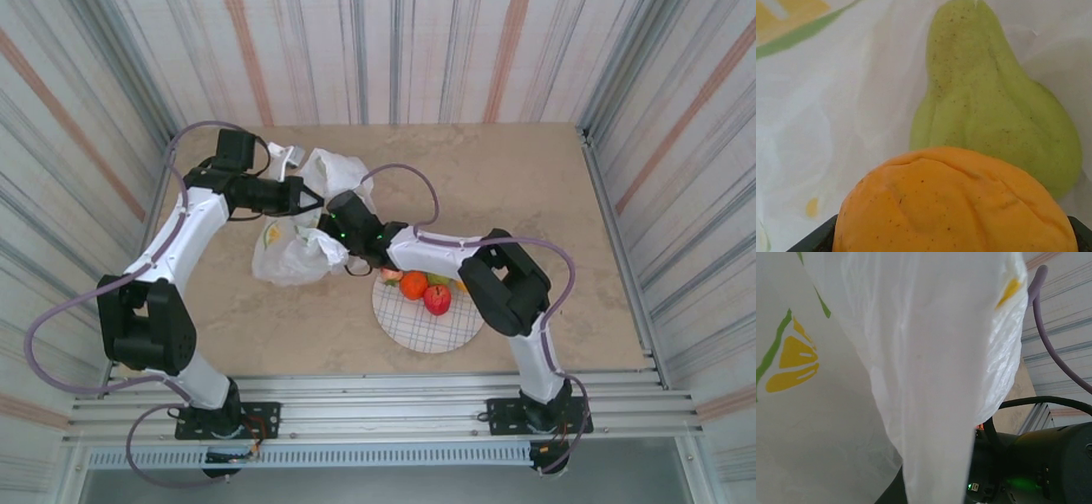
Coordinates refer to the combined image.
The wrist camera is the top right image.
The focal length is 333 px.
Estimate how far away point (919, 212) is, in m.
0.076
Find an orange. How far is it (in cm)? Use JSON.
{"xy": [952, 229], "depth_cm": 7.3}
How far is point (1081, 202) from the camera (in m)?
0.153
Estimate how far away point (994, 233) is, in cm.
7.3
